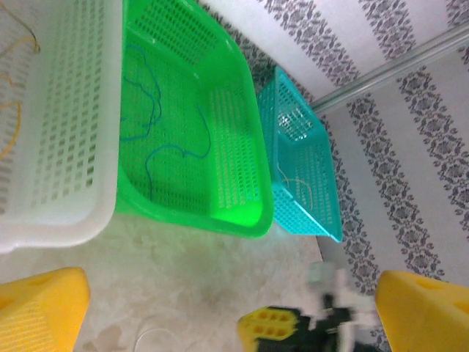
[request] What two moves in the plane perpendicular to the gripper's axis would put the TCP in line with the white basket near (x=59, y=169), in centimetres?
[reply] 14.9 left and 3.0 down
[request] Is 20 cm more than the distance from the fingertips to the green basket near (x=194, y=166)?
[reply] No.
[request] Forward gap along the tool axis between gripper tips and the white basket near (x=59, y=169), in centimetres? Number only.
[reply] 15.6
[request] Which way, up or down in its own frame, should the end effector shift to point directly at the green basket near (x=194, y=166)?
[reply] down
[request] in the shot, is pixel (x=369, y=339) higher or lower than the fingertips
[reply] Lower.
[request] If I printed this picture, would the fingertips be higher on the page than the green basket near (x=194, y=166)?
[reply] No.
